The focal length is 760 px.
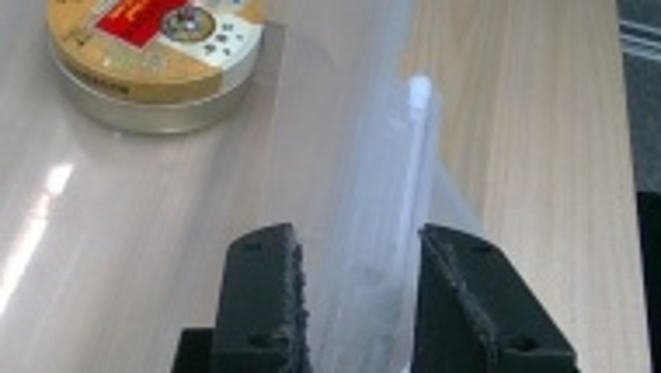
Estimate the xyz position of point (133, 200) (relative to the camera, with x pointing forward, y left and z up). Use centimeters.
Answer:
(23.3, 6.1, -0.4)

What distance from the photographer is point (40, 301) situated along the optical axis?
20.6 centimetres

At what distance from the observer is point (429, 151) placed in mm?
119

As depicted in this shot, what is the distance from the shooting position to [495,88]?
0.294 metres

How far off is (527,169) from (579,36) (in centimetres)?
8.2

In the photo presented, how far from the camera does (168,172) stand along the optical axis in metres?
0.242

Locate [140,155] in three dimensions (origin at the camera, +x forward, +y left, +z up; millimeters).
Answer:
(244, 62, 10)

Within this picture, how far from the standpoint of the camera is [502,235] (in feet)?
0.825

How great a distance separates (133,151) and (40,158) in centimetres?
2.9

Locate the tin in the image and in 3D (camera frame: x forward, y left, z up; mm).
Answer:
(154, 33), at (240, 56, 48)

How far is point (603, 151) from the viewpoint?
0.931 feet

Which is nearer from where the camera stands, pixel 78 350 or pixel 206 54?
pixel 78 350

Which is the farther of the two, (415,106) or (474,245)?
(415,106)

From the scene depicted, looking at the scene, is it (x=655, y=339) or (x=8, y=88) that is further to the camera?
(x=655, y=339)

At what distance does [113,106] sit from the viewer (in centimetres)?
23.5

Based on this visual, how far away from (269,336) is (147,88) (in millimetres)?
167

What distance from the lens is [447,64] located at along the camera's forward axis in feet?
0.978

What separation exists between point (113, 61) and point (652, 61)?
131.9cm
